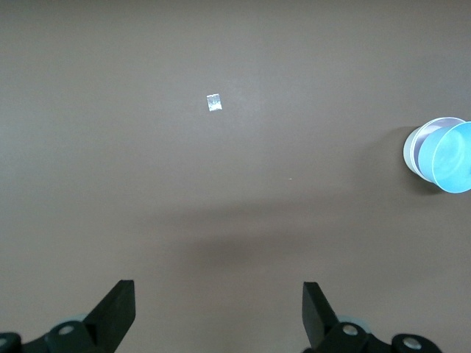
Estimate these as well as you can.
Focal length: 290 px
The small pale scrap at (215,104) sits 43.4 centimetres from the gripper's fingertips.
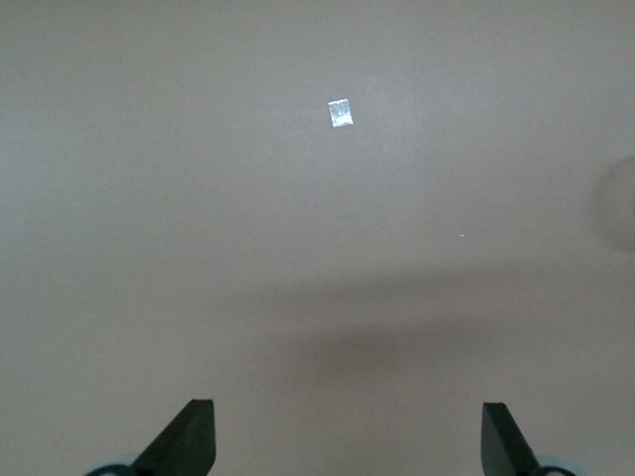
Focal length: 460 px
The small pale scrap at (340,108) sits 43.7 centimetres from the gripper's fingertips.
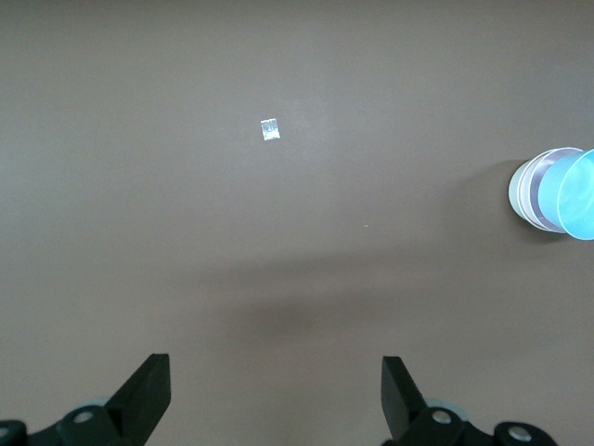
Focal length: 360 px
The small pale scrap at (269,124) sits 43.8 centimetres from the gripper's fingertips.
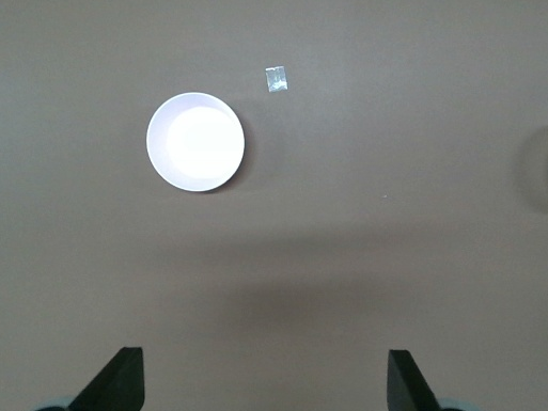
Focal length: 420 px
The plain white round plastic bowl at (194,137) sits 41.7 centimetres from the gripper's fingertips.
